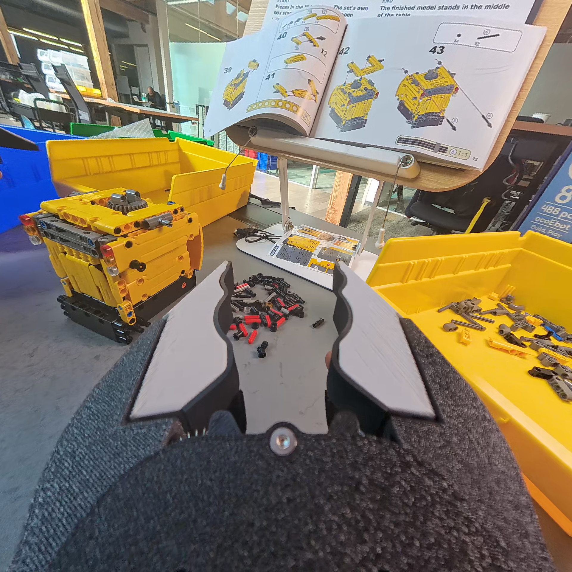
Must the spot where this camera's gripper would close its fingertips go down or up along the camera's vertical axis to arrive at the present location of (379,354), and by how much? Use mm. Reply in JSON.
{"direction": "down", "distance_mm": 36}

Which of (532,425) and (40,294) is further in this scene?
(40,294)

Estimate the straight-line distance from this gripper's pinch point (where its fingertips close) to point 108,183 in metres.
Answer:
0.468

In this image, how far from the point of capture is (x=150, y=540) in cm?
3.9

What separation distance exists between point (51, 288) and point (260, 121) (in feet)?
0.997

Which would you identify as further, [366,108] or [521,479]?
[366,108]

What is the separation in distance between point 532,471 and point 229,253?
368mm

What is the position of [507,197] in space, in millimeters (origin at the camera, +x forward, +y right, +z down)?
(1505, 1391, -554)

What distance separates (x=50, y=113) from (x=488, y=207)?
3.228 metres

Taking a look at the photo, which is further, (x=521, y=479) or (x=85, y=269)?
(x=85, y=269)

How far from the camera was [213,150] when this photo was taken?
55.1 centimetres

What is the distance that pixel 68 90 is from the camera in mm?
2554

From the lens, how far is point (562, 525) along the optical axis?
14.3cm

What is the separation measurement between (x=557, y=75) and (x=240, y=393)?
12.998 feet

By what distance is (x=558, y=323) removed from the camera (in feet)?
1.049

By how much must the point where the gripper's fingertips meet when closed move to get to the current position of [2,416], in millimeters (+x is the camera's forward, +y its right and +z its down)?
(0, -181, 98)

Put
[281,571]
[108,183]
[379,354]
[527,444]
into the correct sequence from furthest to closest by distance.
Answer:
[108,183] → [527,444] → [379,354] → [281,571]

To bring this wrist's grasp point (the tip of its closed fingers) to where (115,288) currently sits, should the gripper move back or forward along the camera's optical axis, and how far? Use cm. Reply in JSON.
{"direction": "forward", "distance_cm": 3.2}

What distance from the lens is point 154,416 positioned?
0.060 m

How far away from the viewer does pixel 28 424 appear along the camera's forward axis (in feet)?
0.496

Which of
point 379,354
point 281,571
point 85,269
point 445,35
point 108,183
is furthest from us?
point 108,183

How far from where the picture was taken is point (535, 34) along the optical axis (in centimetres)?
21.2

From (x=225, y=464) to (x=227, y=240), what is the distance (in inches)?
15.37

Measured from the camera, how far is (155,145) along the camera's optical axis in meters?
0.515

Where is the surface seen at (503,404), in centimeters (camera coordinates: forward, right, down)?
(15.1, 13.7, 7.4)

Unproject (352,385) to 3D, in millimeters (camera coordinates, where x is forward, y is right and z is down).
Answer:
(68, 19, 28)
